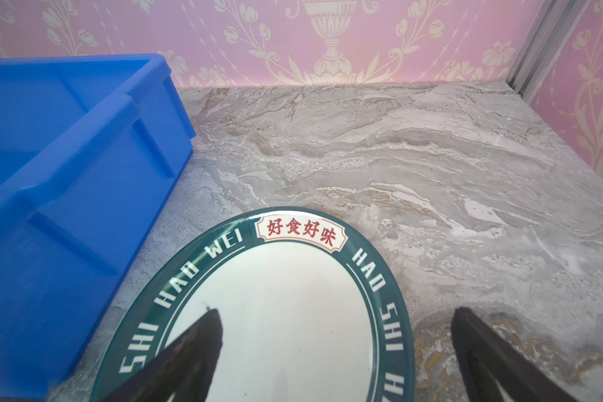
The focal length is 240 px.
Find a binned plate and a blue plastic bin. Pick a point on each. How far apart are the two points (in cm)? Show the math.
Binned plate: pixel (297, 283), depth ≈ 17.7 cm
Blue plastic bin: pixel (95, 126), depth ≈ 14.7 cm
Offset in the image plane ≈ 16.0 cm
Depth offset = 17.7 - 14.7 = 3.0 cm
Total distance = √(offset in the image plane² + depth offset²) = √(16.0² + 3.0²) = 16.3 cm
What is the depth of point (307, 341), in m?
0.15
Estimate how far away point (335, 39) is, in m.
0.38
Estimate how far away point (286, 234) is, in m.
0.20
